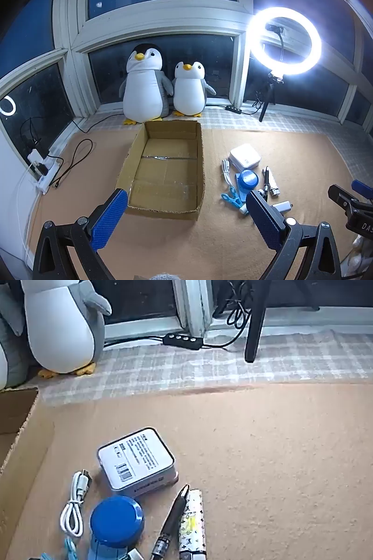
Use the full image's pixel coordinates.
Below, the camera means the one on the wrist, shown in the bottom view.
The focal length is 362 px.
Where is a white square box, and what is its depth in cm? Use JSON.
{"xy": [138, 460], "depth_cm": 36.1}
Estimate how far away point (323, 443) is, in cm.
38.5
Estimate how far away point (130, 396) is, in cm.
48.3
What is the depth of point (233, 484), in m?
0.360
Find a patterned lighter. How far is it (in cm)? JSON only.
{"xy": [193, 532], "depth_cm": 31.1}
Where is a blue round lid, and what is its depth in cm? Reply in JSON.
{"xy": [117, 521], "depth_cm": 31.6}
